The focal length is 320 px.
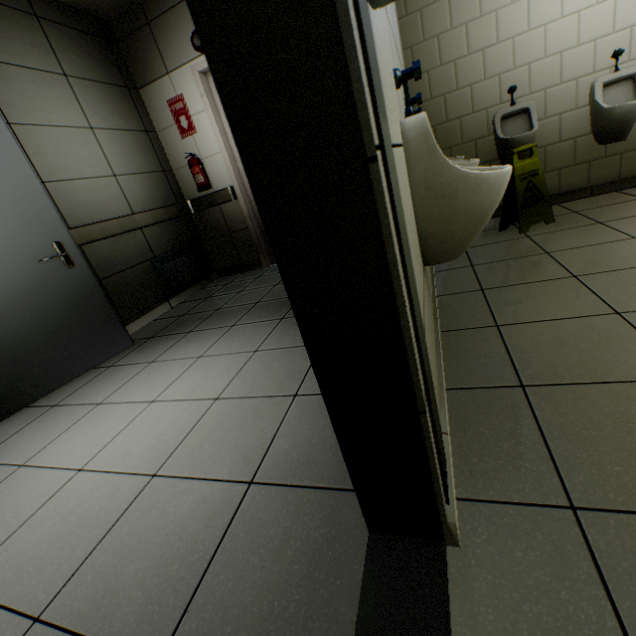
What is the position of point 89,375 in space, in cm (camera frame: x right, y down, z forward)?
(-197, 49, 274)

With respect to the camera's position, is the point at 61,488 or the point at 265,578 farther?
the point at 61,488

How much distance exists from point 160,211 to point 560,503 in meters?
4.61

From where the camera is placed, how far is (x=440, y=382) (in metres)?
1.26

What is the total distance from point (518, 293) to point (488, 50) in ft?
8.77

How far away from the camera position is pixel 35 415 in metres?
2.30

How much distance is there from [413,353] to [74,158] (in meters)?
4.10

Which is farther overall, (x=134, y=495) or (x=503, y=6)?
(x=503, y=6)

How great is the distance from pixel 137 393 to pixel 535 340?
238cm

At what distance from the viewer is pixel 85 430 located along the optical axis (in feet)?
6.25

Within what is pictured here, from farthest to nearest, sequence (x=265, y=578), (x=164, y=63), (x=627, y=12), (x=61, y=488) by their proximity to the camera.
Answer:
(x=164, y=63) → (x=627, y=12) → (x=61, y=488) → (x=265, y=578)

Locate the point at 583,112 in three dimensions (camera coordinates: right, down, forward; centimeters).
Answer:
(254, -196, 304)

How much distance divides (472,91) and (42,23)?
4.29 m

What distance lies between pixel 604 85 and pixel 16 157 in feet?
16.2

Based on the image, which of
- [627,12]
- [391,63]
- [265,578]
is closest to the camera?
[265,578]

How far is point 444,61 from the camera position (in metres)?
3.15

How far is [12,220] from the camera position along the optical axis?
2.36 meters

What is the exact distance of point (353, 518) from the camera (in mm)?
971

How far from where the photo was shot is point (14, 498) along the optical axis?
4.99 feet

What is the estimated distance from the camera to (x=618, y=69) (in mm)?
2846

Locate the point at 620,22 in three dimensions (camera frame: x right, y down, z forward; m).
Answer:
(2.59, -2.53, 2.72)

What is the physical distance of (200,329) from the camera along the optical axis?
3.01 meters

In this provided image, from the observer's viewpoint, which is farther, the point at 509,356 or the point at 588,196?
the point at 588,196
